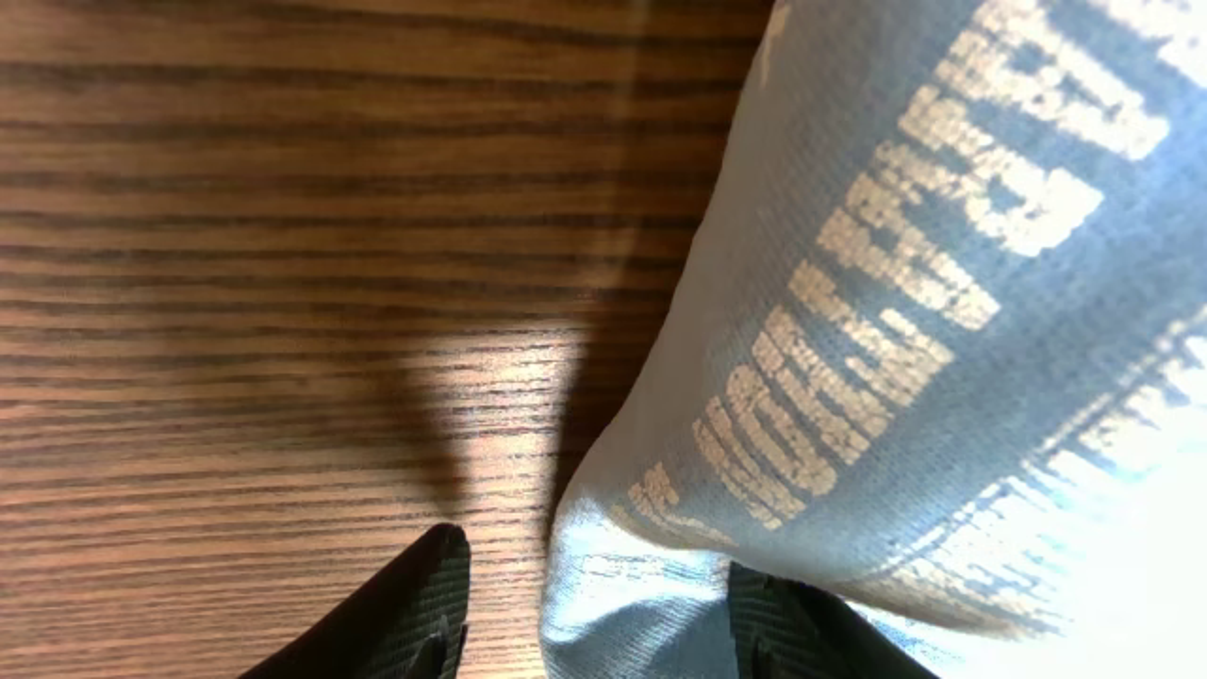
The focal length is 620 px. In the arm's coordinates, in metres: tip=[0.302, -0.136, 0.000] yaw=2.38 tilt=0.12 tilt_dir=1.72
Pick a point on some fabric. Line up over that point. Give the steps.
Fabric: at (908, 432)
Going straight down, the gripper lands at: (598, 542)
Gap right in the picture ≈ 0.037 m
Gap up in the picture ≈ 0.029 m
Picture right, in the arm's axes = (cos(yaw), sin(yaw)) = (cos(2.38), sin(2.38)) = (-0.724, 0.690)
Picture up, in the arm's axes = (-sin(yaw), cos(yaw)) = (-0.690, -0.724)
Move = gap right × picture right + gap up × picture up = 0.037 × (-0.724, 0.690) + 0.029 × (-0.690, -0.724) = (-0.047, 0.005) m
Goal = tip + move = (0.302, -0.136) + (-0.047, 0.005) = (0.255, -0.131) m
Length of the move = √((-0.047)² + 0.005²) = 0.047 m
Lined up before the move (within 0.02 m)? 0.047 ≥ 0.02, so no
